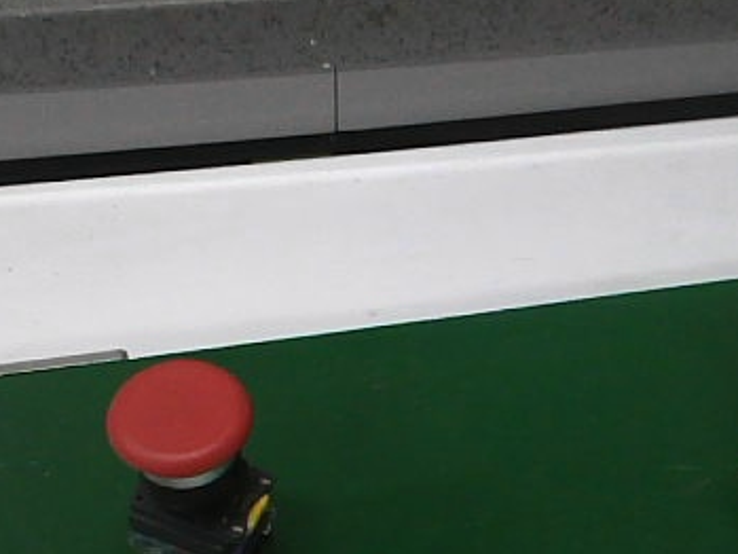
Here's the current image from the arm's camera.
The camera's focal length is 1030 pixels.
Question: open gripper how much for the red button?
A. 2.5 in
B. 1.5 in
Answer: B.

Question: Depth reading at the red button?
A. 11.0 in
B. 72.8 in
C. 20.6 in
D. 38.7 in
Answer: A.

